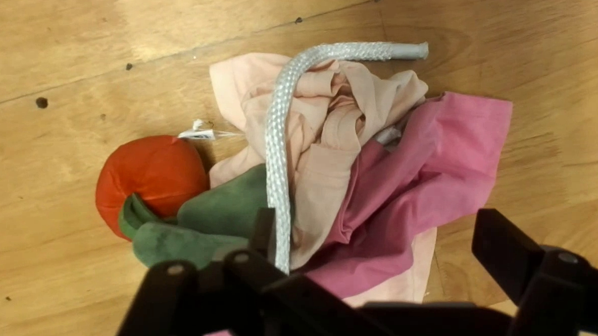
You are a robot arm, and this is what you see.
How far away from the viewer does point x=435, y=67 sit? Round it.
Depth: 32 cm.
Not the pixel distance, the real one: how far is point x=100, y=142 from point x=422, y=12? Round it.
My estimate is 29 cm.
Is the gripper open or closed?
The gripper is open.
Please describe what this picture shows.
The picture shows a black gripper above a wooden surface on which a pile of crumpled peach and pink cloths, a whitish braided cord, and soft red and green fabric objects are gathered.
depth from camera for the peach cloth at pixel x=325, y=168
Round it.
24 cm from the camera.
